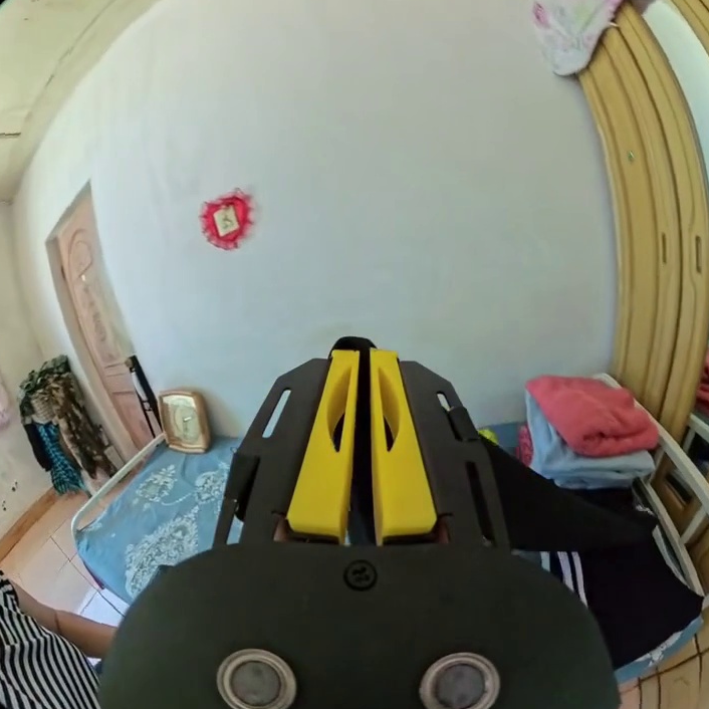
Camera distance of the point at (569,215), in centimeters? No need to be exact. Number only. 75
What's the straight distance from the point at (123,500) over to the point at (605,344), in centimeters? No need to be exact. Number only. 232
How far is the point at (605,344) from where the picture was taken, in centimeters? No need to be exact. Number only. 87
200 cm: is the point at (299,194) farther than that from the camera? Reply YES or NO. NO
